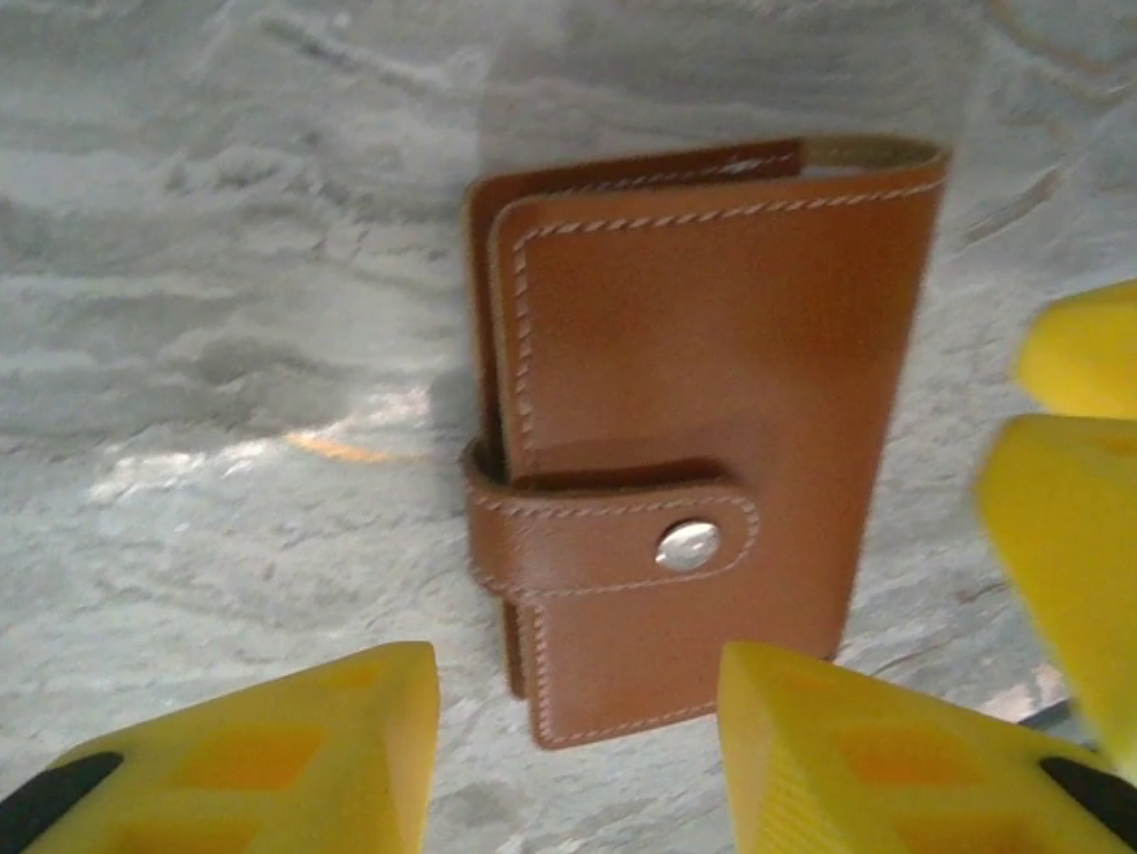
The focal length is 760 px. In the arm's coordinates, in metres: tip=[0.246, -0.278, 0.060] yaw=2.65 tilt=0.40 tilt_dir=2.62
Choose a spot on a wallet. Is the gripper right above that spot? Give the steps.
Wallet: at (693, 317)
Where the gripper would land: (511, 563)
Offset right in the picture ≈ 0.027 m
Offset up in the picture ≈ 0.036 m
Picture right, in the arm's axes = (cos(yaw), sin(yaw)) = (cos(2.65), sin(2.65)) = (-0.882, 0.472)
Picture up, in the arm's axes = (-sin(yaw), cos(yaw)) = (-0.472, -0.882)
Move = offset right × picture right + offset up × picture up = 0.027 × (-0.882, 0.472) + 0.036 × (-0.472, -0.882) = (-0.041, -0.019) m
Target = tip + move = (0.246, -0.278) + (-0.041, -0.019) = (0.205, -0.297) m
Length of the move = √((-0.041)² + (-0.019)²) = 0.045 m
Lined up (within 0.02 m)? 0.045 ≥ 0.02, so no
